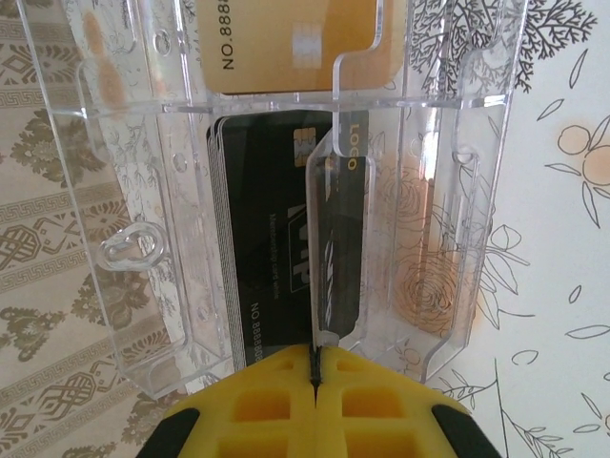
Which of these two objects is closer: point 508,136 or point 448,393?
point 508,136

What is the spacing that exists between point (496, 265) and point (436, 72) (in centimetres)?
7.3

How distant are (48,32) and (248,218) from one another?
0.341m

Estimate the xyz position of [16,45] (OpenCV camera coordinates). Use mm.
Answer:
(-240, -151, 303)

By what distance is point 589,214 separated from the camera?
113 mm

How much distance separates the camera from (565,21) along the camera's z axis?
0.103m

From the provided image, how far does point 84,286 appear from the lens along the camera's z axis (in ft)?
1.114

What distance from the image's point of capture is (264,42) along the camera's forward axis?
9.0 cm

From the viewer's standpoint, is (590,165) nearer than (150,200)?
Yes

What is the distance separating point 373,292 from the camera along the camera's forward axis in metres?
0.176

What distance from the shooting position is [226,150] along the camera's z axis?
0.096 m

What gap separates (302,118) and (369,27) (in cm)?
3.0

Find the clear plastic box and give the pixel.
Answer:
[286,191]

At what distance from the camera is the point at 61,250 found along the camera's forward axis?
326mm

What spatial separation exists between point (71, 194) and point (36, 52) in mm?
121

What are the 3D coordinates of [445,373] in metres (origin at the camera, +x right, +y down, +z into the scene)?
(0.061, 0.064, 0.165)

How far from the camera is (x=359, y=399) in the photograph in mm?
70
